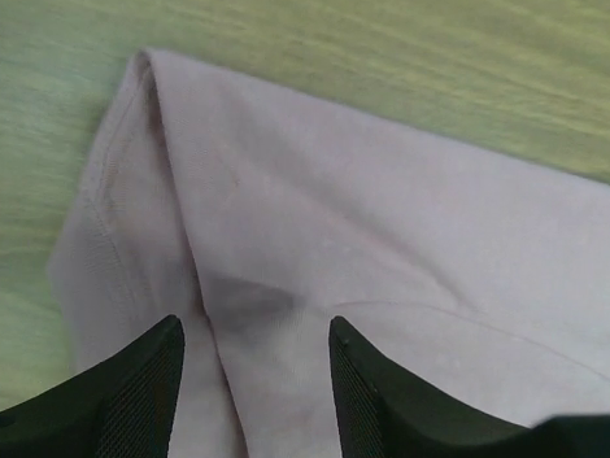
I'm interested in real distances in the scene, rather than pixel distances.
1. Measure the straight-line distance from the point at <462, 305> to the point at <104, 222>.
13.1 cm.
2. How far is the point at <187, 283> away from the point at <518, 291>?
12.6 cm.
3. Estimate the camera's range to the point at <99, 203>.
15.3 cm.
